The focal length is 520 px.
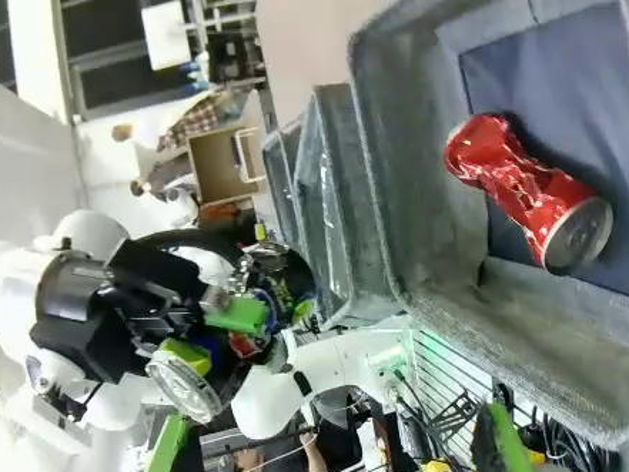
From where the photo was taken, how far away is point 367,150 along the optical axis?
421 mm

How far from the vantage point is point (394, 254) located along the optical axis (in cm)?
44.1

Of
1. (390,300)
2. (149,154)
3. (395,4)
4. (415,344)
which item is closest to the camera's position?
(395,4)

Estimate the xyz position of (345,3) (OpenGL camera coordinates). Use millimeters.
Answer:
(39, 298, -617)

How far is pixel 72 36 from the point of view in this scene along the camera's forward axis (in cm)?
476.2

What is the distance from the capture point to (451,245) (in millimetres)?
451

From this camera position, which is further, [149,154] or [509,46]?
[149,154]

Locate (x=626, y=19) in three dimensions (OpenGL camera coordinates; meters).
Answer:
(0.109, 0.079, -0.149)

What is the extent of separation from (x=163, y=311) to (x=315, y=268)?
43.6 centimetres

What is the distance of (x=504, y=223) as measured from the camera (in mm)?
381

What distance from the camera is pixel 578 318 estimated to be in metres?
0.305

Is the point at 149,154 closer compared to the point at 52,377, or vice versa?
the point at 52,377

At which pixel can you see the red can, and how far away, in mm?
[531, 196], 288 mm

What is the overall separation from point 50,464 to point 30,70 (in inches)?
146.99

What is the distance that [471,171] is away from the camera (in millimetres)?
339

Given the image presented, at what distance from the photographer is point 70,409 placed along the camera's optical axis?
34.4 cm

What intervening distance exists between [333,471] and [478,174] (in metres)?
2.825

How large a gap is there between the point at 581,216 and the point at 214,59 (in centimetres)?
504.0
